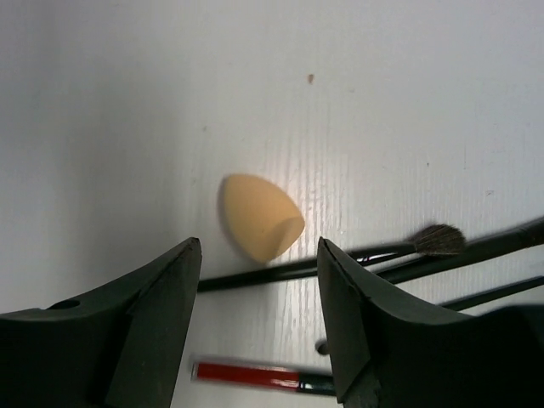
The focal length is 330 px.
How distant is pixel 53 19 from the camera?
0.673 ft

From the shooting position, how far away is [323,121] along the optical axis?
0.738 feet

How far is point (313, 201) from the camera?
22.2 centimetres

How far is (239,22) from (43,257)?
0.19 metres

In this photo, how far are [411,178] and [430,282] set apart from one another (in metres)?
0.07

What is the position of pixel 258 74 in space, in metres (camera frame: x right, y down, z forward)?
(-0.009, -0.089, 0.220)

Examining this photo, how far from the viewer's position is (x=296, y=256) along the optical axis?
0.22 meters

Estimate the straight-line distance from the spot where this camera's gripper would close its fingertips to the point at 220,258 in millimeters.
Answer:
70

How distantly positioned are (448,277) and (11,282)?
28.1cm

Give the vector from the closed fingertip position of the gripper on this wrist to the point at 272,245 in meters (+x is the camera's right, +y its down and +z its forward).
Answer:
(0.006, 0.004, 0.043)

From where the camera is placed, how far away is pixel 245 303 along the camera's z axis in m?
0.21

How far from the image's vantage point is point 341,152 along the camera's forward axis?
22.6 cm

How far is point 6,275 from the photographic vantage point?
0.20m

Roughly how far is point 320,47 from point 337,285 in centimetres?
18.2

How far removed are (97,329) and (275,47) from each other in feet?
0.69

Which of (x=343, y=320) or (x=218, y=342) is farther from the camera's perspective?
(x=218, y=342)

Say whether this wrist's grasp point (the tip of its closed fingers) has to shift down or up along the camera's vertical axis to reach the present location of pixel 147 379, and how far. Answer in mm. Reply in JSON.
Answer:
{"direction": "down", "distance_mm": 28}

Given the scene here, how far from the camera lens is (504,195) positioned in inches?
9.45

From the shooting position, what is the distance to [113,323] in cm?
6.8

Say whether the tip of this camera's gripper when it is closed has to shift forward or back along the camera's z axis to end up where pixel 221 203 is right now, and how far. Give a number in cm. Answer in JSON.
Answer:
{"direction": "forward", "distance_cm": 6.4}

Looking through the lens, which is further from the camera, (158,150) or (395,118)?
(395,118)

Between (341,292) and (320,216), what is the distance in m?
0.12

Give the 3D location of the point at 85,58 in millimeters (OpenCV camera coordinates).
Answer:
(-117, -95, 207)

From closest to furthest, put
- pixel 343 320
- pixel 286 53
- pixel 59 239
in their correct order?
pixel 343 320 < pixel 59 239 < pixel 286 53

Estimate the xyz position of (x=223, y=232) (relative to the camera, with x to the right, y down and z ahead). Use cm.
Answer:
(-3.1, 1.5, 21.3)

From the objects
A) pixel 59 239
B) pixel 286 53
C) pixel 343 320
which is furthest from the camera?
pixel 286 53

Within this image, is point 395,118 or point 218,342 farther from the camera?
point 395,118
